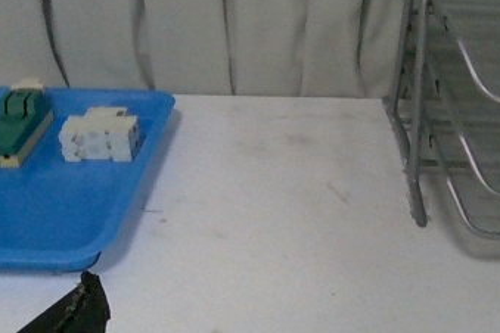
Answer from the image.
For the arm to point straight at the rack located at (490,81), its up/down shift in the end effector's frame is 3.5 inches down.
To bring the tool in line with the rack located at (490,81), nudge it right.
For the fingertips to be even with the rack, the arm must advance 12.3 inches.
